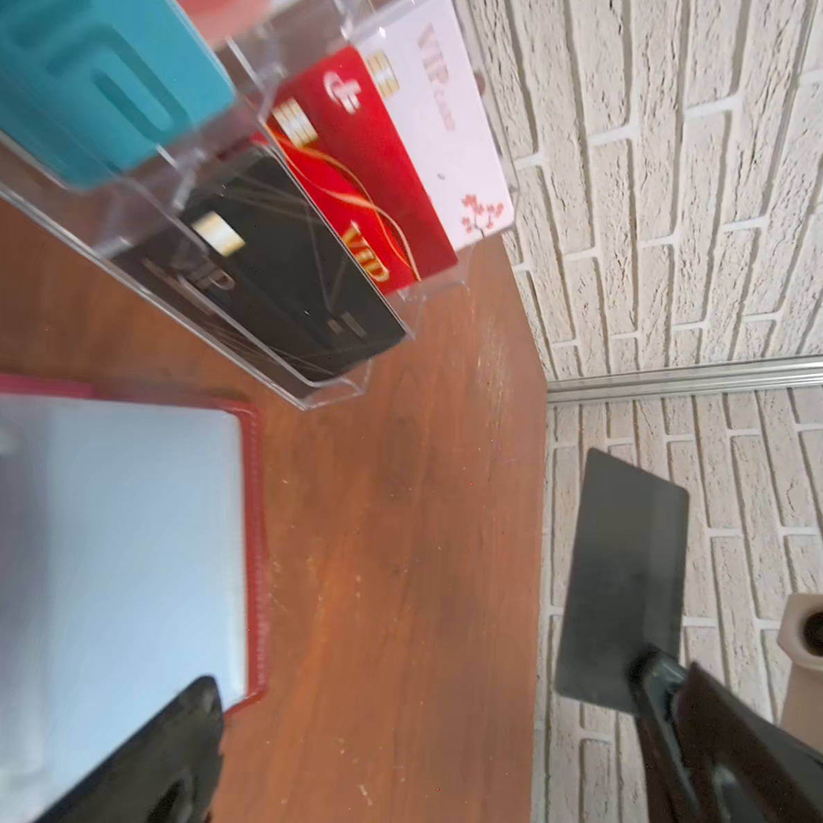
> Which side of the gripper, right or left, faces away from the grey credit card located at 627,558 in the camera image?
Left
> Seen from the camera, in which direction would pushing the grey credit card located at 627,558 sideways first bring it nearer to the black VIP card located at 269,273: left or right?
Left
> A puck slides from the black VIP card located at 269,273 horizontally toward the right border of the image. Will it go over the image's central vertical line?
Yes
